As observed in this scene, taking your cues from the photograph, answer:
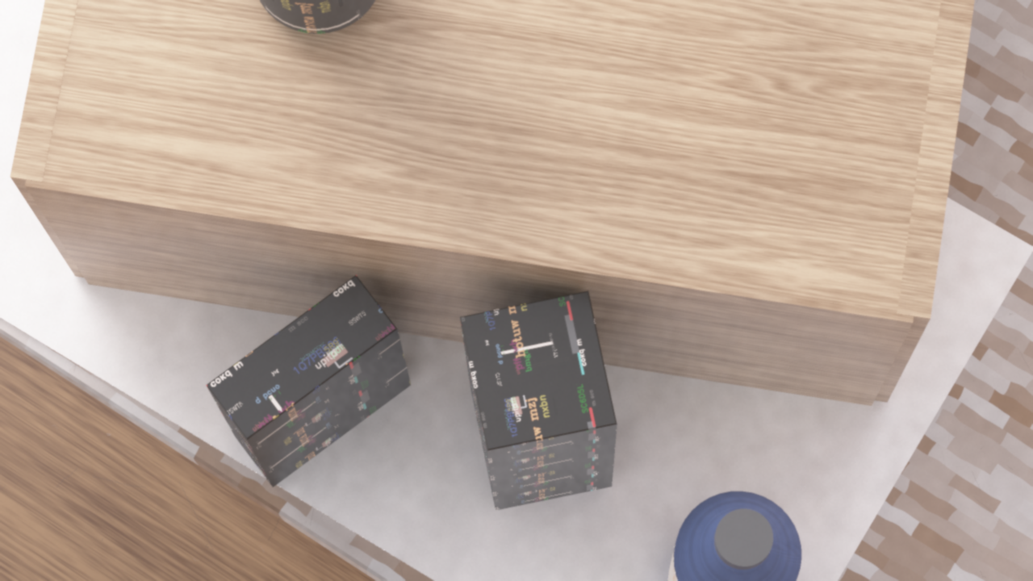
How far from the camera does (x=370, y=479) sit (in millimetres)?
1974

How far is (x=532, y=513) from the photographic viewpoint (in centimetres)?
196.9

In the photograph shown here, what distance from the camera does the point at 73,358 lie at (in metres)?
1.992

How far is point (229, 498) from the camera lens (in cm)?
271.5

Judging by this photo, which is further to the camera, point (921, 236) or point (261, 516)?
point (261, 516)

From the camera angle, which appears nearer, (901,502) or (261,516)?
(901,502)

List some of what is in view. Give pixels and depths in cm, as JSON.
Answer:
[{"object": "box", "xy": [541, 399], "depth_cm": 176.9}]

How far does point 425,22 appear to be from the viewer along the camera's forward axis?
1.782 meters

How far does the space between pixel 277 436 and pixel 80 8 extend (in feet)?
0.846

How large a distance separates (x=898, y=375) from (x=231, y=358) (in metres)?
0.390

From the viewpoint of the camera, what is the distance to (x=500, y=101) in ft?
5.815

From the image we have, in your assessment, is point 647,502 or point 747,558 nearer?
point 747,558

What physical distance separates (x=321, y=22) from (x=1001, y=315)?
18.69 inches

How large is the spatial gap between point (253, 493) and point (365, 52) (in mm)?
321

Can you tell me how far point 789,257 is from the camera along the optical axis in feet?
5.751

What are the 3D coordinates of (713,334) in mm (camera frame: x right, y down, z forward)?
(107, 24, 1854)

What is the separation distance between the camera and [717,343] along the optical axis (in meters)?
1.875

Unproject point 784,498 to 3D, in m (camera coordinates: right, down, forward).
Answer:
(0.154, 0.120, 1.969)
